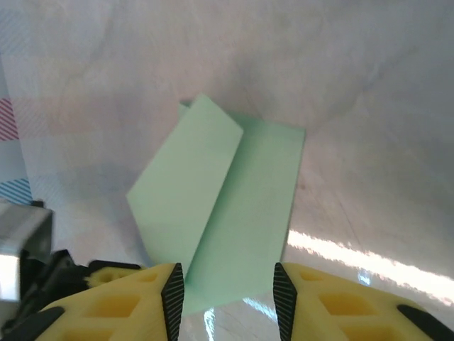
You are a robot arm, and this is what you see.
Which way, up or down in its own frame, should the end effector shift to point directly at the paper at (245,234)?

down

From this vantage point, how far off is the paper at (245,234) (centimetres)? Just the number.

16.8

